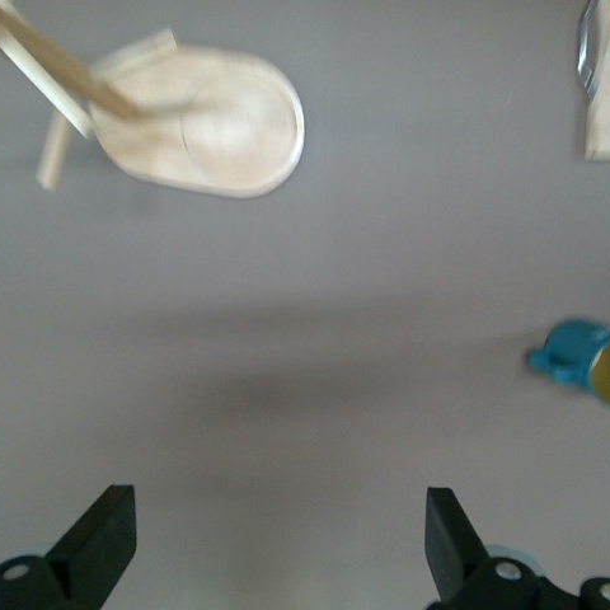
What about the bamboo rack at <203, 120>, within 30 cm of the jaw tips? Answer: Nope.
